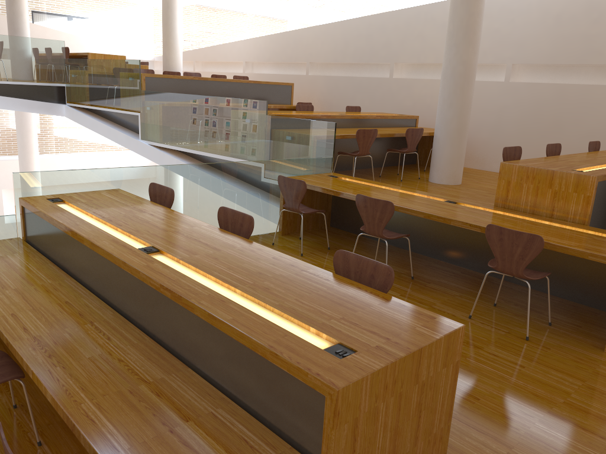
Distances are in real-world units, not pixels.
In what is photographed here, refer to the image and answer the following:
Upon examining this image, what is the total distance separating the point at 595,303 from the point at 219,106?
16.3 feet

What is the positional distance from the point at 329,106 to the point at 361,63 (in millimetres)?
1056

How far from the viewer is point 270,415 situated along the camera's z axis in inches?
75.2

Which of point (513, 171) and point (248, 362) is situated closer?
point (248, 362)

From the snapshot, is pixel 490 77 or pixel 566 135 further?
pixel 490 77

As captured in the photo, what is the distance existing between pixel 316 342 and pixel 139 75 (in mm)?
7231

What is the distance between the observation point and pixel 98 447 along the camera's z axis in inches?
69.2

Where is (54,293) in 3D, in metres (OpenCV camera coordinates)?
(-1.41, 0.38, 2.96)

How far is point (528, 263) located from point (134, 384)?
247 cm

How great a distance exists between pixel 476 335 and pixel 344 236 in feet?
7.57

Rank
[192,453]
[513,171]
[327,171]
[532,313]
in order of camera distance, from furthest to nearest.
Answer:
[327,171], [513,171], [532,313], [192,453]

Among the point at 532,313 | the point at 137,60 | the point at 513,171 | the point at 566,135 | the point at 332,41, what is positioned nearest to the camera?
the point at 532,313

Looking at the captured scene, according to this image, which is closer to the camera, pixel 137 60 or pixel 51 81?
pixel 137 60

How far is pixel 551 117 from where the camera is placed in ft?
24.8

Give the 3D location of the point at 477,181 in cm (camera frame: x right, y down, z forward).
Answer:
(242, -64, 730)

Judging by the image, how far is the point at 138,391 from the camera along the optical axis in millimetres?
2085

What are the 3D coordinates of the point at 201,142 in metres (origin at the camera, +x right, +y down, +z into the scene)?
(-1.42, -1.18, 7.33)

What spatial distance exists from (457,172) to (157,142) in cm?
447

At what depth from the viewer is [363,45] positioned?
984 centimetres

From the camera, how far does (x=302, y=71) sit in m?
11.4

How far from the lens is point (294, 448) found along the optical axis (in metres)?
1.83

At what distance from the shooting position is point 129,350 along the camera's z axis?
239 cm

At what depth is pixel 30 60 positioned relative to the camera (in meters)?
9.31
